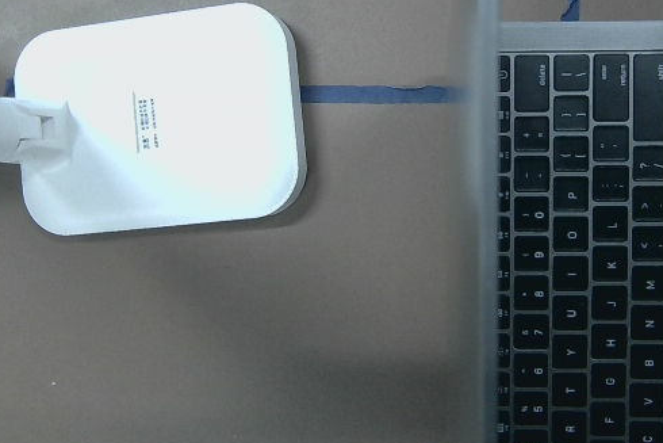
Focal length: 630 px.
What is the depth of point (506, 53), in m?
0.29
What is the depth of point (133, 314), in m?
0.38
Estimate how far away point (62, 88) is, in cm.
36.8
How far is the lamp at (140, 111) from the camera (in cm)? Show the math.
True size ≈ 12.1 cm
Endpoints: (132, 20), (151, 227)
Apparent size = √((151 - 132)² + (227 - 20)²) = 208 px
Distance = focal length × true size / apparent size = 630 × 12.1 / 208 = 36.6 cm
